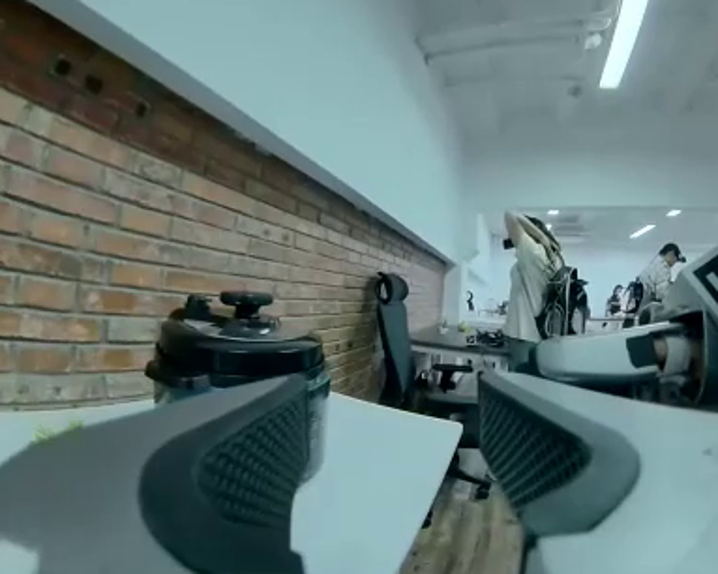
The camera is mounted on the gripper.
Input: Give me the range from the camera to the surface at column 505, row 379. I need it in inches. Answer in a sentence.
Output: Measured from the camera, the surface at column 505, row 379 is 3.3 in away.
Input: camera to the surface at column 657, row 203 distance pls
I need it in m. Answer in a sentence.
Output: The range from the camera to the surface at column 657, row 203 is 1.960 m.
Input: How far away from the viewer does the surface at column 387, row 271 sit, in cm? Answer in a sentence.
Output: The surface at column 387, row 271 is at a depth of 166.2 cm.
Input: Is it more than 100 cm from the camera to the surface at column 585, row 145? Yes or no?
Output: yes
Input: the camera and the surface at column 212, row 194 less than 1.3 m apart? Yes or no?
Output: yes
